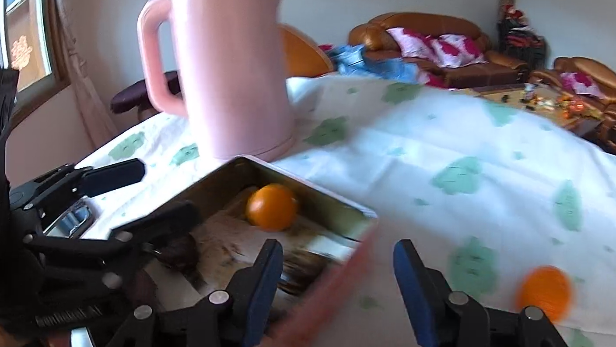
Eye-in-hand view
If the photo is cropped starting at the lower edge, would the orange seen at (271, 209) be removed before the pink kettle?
yes
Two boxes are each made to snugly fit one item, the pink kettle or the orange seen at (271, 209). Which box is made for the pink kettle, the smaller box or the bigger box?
the bigger box
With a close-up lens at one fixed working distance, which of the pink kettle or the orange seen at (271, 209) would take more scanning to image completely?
the pink kettle
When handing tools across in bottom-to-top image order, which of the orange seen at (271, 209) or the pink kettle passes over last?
the pink kettle
